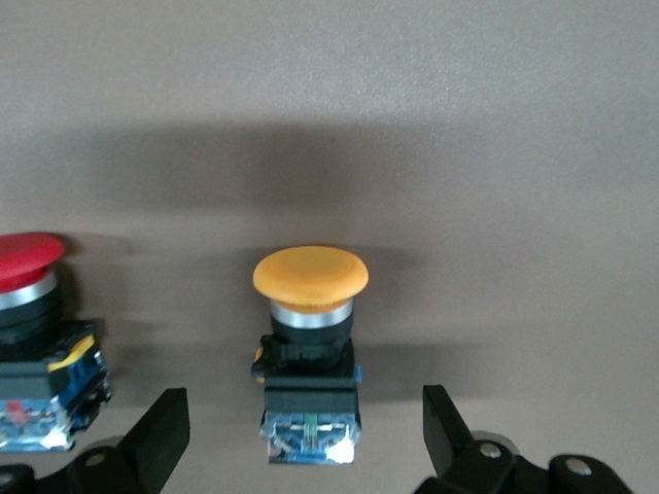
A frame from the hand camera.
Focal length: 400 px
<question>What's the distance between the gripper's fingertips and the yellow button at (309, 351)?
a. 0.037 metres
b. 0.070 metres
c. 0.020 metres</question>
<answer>a</answer>
